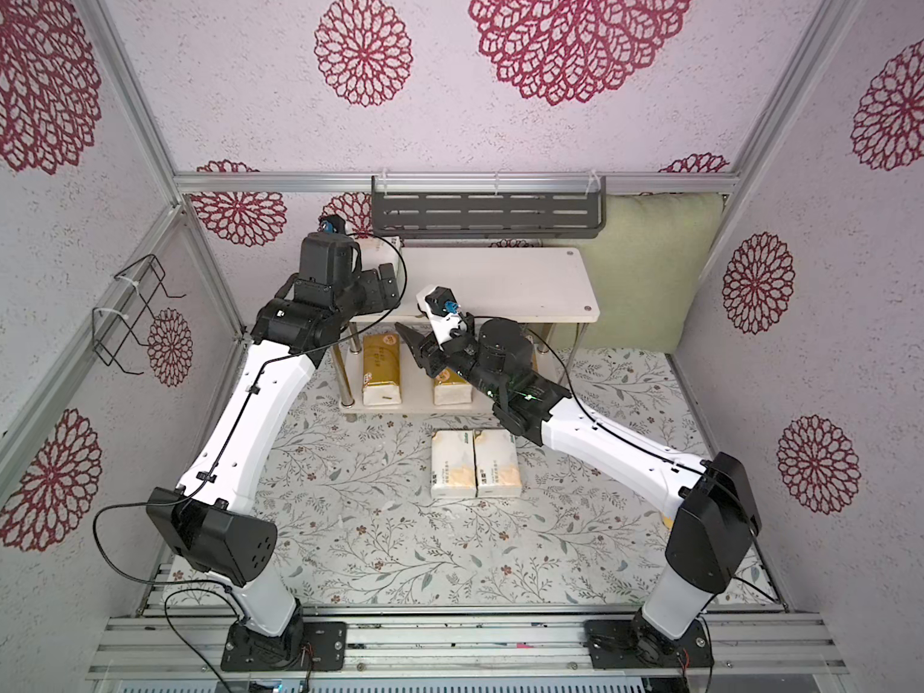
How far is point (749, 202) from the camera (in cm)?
95.9
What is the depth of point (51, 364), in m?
0.669
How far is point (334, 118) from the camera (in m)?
0.872
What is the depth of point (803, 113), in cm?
81.4
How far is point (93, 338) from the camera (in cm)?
70.5
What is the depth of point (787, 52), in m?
0.798
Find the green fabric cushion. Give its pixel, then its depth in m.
(641, 271), 1.001 m
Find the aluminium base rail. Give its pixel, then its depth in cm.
(174, 649), 75.5 cm
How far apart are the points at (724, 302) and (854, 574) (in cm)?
58.3
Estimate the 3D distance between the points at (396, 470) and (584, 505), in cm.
39.6
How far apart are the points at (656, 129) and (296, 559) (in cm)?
109.9
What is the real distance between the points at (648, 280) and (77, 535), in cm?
119.6
